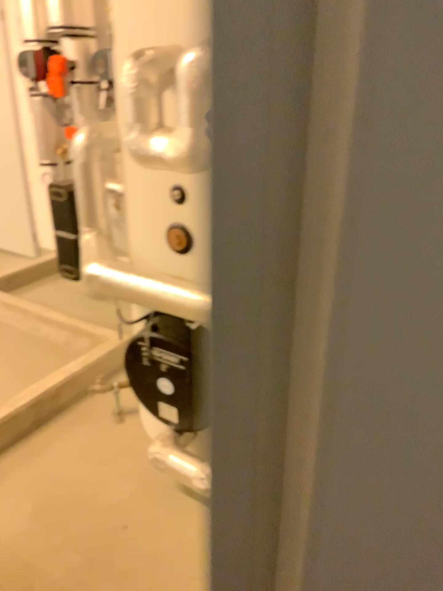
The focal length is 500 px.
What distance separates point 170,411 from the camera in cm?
174

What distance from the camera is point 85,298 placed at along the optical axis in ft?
10.6

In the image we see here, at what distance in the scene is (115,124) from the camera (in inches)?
65.5

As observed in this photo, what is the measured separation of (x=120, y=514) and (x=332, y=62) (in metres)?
1.81

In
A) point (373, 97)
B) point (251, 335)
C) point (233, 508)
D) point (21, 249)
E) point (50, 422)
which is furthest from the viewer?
point (21, 249)

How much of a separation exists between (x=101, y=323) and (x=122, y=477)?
1.21m

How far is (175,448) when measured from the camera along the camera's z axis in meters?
1.74

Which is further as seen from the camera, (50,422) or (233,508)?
(50,422)

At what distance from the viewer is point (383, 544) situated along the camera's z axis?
14cm

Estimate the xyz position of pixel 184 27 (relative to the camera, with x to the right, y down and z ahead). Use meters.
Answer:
(-0.09, -0.69, 1.31)

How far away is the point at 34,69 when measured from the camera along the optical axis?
2916 mm

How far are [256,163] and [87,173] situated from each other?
1.71 m

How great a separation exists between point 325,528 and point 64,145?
3007 mm

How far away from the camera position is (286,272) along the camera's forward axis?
17 centimetres

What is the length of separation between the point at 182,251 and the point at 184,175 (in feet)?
0.78

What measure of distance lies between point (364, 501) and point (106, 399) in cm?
224

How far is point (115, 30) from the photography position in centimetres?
155

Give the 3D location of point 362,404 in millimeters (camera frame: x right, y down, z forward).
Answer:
(38, 30, 132)

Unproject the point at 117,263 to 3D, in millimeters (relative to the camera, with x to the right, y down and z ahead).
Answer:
(-329, -83, 1591)

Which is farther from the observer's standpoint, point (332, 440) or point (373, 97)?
point (332, 440)

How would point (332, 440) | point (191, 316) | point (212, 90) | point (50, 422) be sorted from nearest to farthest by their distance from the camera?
point (332, 440)
point (212, 90)
point (191, 316)
point (50, 422)

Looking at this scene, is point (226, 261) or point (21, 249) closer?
point (226, 261)

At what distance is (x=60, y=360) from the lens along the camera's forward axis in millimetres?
2588
